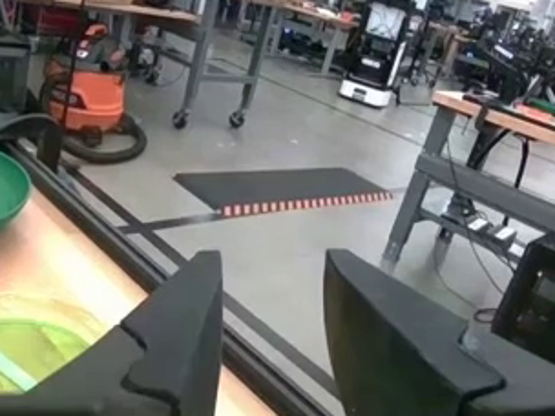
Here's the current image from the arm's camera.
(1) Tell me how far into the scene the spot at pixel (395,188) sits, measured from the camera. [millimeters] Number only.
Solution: 4028
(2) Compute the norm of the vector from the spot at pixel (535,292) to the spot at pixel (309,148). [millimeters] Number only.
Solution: 2294
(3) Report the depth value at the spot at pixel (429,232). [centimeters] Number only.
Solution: 337.4
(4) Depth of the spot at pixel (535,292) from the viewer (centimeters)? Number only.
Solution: 225.9
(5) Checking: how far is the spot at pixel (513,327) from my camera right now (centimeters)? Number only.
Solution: 233.2
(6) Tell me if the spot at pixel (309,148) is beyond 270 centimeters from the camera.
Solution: Yes
